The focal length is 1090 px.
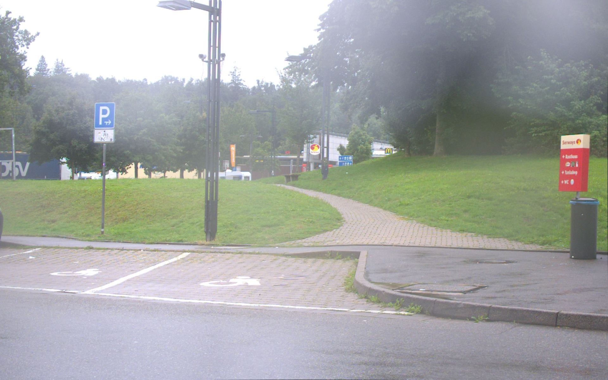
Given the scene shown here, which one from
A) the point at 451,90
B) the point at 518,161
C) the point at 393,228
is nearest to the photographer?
the point at 393,228

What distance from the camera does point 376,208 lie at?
100 feet

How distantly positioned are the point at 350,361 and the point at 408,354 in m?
0.60

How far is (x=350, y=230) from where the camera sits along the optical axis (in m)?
24.1

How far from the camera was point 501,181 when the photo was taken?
1225 inches

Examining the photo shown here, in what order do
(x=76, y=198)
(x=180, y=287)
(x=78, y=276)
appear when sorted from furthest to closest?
(x=76, y=198) → (x=78, y=276) → (x=180, y=287)

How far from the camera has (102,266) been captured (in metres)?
18.6

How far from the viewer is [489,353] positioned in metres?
9.29

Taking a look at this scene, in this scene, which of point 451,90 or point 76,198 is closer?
point 76,198

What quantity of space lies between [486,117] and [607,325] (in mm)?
39536

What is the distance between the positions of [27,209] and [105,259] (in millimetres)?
11413

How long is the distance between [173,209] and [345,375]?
19.8 m

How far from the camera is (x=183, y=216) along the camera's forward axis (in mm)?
27206

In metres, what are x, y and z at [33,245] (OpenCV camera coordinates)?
(-5.80, 1.27, 23.44)

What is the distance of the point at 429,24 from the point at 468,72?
322 centimetres

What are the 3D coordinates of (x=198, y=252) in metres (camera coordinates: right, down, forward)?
(-1.98, 1.27, 20.72)

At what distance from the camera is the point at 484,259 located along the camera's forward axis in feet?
57.6

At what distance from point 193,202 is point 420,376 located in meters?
20.2

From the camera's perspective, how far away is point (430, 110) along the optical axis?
163 ft

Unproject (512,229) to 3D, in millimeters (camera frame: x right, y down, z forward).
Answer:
(4868, 1003, 25124)

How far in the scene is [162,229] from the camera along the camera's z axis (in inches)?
1021

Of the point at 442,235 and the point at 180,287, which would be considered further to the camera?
the point at 442,235

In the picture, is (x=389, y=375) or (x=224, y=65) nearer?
(x=389, y=375)
